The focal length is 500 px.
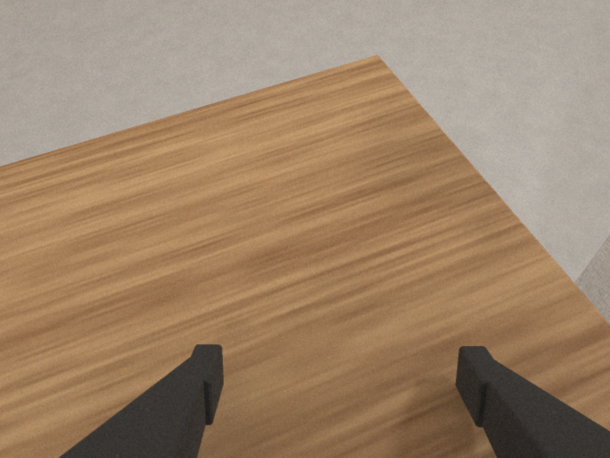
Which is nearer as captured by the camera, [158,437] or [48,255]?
[158,437]

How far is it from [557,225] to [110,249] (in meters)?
1.32

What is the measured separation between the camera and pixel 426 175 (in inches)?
7.41

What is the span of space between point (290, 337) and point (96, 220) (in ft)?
0.29

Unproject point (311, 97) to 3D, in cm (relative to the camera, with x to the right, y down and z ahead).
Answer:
(0.3, -5.8, 22.0)

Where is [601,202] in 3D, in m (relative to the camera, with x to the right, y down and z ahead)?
(0.789, -0.071, 1.319)

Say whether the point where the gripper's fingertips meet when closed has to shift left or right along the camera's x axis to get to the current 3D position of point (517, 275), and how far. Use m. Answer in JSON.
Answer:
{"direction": "right", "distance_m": 0.059}

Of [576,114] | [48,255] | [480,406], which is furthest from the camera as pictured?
[576,114]

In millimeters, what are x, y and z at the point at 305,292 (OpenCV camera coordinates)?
(0, 20, 161)

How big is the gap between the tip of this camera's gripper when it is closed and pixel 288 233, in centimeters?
5.5

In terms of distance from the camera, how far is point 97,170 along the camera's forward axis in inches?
7.90

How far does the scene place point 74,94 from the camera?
1.74 m

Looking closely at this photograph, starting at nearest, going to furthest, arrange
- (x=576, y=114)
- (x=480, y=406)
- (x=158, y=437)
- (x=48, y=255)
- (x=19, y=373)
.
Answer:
(x=158, y=437), (x=480, y=406), (x=19, y=373), (x=48, y=255), (x=576, y=114)

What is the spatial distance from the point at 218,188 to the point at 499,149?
142.0 centimetres

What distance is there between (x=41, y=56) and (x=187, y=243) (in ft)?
6.84

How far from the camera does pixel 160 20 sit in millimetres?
2002

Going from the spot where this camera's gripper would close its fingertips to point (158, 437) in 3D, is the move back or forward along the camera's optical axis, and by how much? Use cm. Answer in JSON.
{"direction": "back", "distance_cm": 4.2}

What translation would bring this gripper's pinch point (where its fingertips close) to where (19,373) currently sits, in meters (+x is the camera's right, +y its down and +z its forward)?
(-0.096, 0.006, 0.013)

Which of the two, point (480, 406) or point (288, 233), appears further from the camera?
point (288, 233)

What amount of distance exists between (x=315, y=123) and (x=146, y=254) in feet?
0.29

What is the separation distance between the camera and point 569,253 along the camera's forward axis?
123.0cm

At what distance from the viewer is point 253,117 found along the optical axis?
21.4cm

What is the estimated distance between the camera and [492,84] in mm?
1637

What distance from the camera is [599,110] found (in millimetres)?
1531

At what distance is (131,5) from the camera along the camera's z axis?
208.9 centimetres

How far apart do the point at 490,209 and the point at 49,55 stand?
2118 mm

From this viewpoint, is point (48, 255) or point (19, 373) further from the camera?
point (48, 255)
